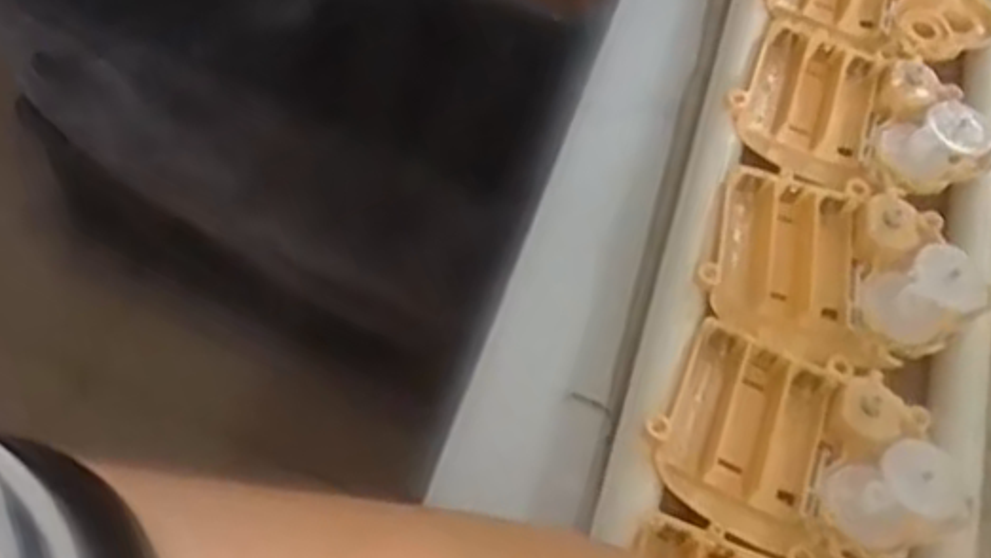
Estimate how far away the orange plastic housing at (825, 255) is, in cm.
43.1
